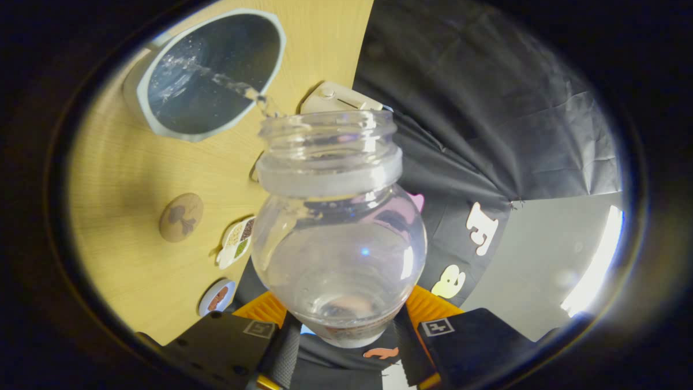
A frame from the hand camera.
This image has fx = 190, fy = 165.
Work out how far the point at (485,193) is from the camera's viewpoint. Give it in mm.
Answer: 991
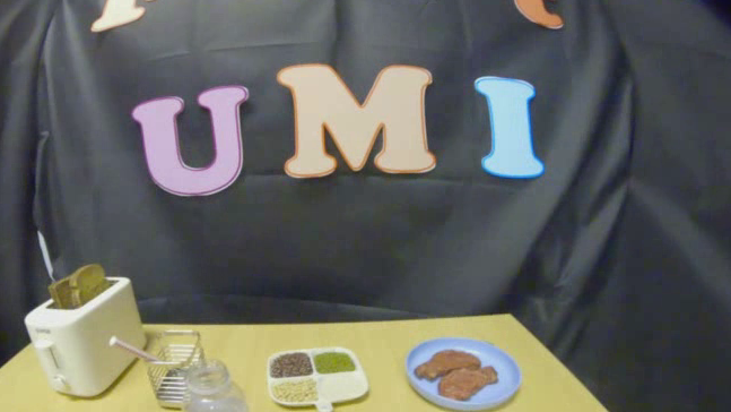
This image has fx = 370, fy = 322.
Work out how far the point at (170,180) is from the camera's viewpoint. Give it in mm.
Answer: 859
